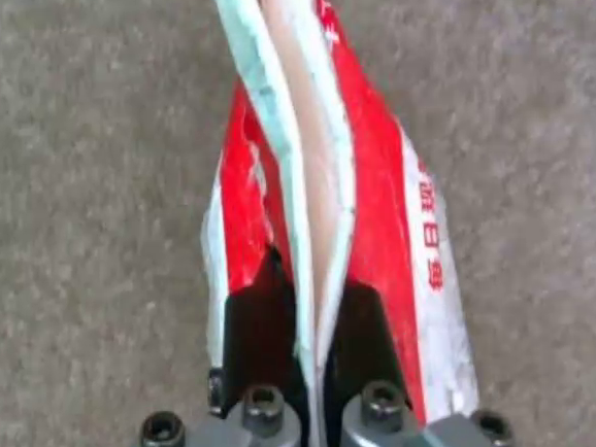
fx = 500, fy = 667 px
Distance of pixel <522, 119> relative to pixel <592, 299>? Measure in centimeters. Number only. 4.9
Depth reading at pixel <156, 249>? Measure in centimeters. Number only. 15.9
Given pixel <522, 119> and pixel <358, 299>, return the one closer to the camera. pixel <358, 299>
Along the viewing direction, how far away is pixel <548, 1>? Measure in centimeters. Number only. 18.7
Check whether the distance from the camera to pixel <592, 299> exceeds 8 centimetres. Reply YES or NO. YES
